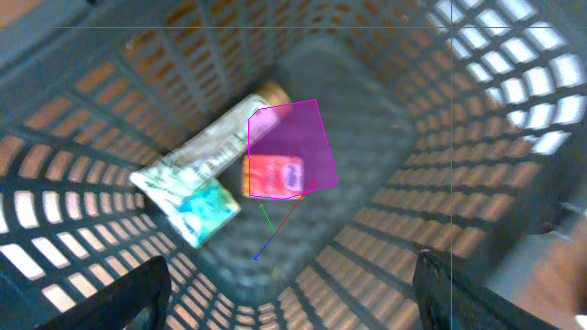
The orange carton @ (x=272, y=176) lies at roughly three hundred ninety-seven millimetres from the camera.
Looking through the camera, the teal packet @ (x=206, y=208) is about three hundred sixty-four millimetres away.
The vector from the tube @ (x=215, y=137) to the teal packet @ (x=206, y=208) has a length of eighty-seven millimetres.
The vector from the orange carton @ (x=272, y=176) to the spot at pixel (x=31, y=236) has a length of two hundred forty-nine millimetres.
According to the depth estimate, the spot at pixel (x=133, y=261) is two hundred seventy-two millimetres from the camera.
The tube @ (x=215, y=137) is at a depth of three hundred sixty-eight millimetres.
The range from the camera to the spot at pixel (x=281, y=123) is four hundred eighteen millimetres.
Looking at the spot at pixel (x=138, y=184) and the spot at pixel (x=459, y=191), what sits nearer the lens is the spot at pixel (x=459, y=191).
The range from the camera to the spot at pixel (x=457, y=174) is two hundred ninety-seven millimetres.
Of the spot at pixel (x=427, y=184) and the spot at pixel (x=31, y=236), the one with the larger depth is the spot at pixel (x=427, y=184).
